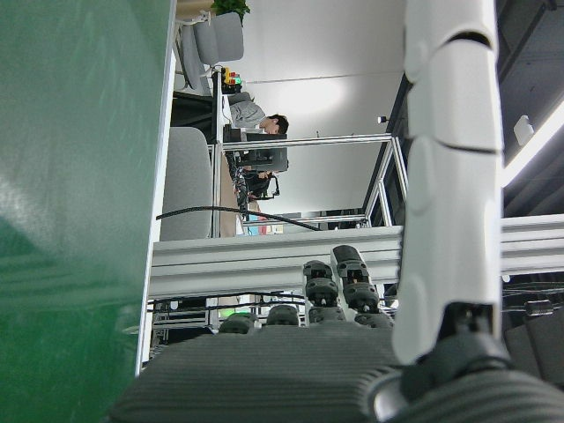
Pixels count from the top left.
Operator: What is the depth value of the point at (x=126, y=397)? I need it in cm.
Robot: Estimated at 7.4 cm.
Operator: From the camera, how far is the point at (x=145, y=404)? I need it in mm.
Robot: 73 mm or so.
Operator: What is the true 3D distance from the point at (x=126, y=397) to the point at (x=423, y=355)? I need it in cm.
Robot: My estimate is 5.3 cm.
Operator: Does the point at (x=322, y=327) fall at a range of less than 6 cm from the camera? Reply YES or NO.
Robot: NO.
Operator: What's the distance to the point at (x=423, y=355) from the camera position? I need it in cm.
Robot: The depth is 6.6 cm.
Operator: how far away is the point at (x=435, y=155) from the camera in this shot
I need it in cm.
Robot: The depth is 6.9 cm.
